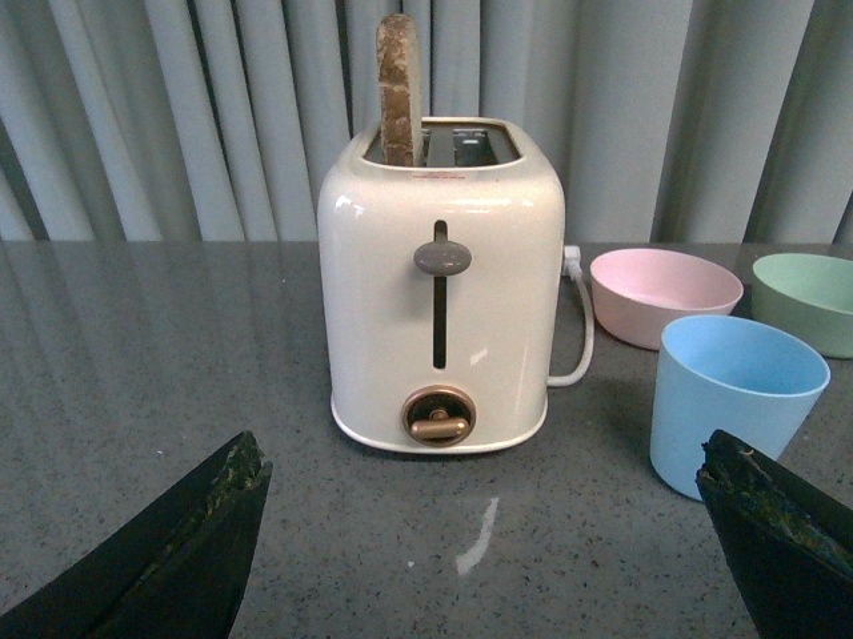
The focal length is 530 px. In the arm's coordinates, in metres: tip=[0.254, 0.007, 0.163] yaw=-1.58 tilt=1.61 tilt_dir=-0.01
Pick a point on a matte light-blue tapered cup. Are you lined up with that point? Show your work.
Matte light-blue tapered cup: pixel (736, 376)
Where the gripper would land if it went straight down: below the picture
Error right in the picture ~ 0.170 m
Error up in the picture ~ 0.174 m
Picture right, in the arm's axes = (cos(yaw), sin(yaw)) = (cos(-1.58), sin(-1.58)) = (-0.009, -1.000)
Picture up, in the arm's axes = (-sin(yaw), cos(yaw)) = (1.000, -0.009)
Move = error right * picture right + error up * picture up = 0.170 * (-0.009, -1.000) + 0.174 * (1.000, -0.009) = (0.172, -0.172) m
New position = tip + move = (0.254, 0.007) + (0.172, -0.172) = (0.426, -0.165) m
Distance to move = sqrt(0.172**2 + (-0.172)**2) = 0.243 m
Lined up (within 0.02 m)? 0.243 >= 0.02, so no
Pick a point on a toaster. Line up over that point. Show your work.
Toaster: pixel (443, 249)
Where the gripper would land if it went straight down: below the picture
Error right in the picture ~ -0.001 m
Error up in the picture ~ 0.129 m
Picture right, in the arm's axes = (cos(yaw), sin(yaw)) = (cos(-1.58), sin(-1.58)) = (-0.009, -1.000)
Picture up, in the arm's axes = (-sin(yaw), cos(yaw)) = (1.000, -0.009)
Move = error right * picture right + error up * picture up = -0.001 * (-0.009, -1.000) + 0.129 * (1.000, -0.009) = (0.129, 0.000) m
New position = tip + move = (0.254, 0.007) + (0.129, 0.000) = (0.383, 0.007) m
Distance to move = sqrt(0.129**2 + 0.000**2) = 0.129 m
Lined up to begin with (within 0.02 m)? 0.129 >= 0.02, so no
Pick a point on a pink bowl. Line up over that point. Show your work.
Pink bowl: pixel (644, 286)
Where the gripper would land if it went straight down: below the picture
Error right in the picture ~ 0.196 m
Error up in the picture ~ 0.370 m
Picture right, in the arm's axes = (cos(yaw), sin(yaw)) = (cos(-1.58), sin(-1.58)) = (-0.009, -1.000)
Picture up, in the arm's axes = (-sin(yaw), cos(yaw)) = (1.000, -0.009)
Move = error right * picture right + error up * picture up = 0.196 * (-0.009, -1.000) + 0.370 * (1.000, -0.009) = (0.368, -0.199) m
New position = tip + move = (0.254, 0.007) + (0.368, -0.199) = (0.622, -0.192) m
Distance to move = sqrt(0.368**2 + (-0.199)**2) = 0.418 m
Lined up to begin with (within 0.02 m)? 0.418 >= 0.02, so no
